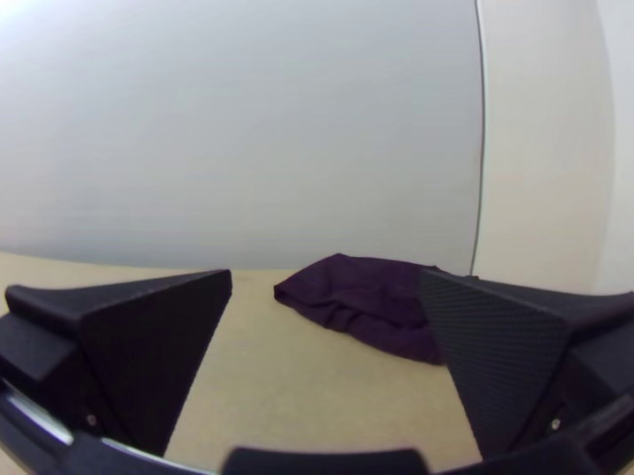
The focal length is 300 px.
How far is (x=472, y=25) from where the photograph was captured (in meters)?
0.59

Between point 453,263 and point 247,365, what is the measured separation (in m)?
0.64

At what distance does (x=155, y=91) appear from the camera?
1.634ft

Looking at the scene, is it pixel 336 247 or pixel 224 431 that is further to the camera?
pixel 336 247

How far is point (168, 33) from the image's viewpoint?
0.47 metres

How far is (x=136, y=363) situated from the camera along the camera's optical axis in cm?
5.6

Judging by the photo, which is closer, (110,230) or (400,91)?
(110,230)

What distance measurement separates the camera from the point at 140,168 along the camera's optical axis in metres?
0.53

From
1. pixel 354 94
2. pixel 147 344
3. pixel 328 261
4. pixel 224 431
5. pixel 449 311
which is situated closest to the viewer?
pixel 147 344

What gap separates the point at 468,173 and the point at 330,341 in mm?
583

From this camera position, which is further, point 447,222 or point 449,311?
point 447,222

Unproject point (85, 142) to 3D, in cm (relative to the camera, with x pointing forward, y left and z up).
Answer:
(48.8, 50.4, 18.5)

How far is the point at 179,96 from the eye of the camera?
0.51 m

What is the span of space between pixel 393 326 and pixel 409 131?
1.556 ft

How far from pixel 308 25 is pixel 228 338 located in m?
0.60

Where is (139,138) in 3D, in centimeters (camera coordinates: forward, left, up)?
(51.7, 36.6, 19.1)

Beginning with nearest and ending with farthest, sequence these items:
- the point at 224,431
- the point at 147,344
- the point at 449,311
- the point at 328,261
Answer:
1. the point at 147,344
2. the point at 449,311
3. the point at 224,431
4. the point at 328,261

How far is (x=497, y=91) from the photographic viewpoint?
60.4 cm

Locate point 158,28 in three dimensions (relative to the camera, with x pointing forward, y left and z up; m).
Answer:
(0.456, 0.342, 0.425)

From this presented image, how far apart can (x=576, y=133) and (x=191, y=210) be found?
2.713 feet

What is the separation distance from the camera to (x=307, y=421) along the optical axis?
227mm

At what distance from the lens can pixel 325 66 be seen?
1.826 ft

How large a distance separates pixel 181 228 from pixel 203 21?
0.44m
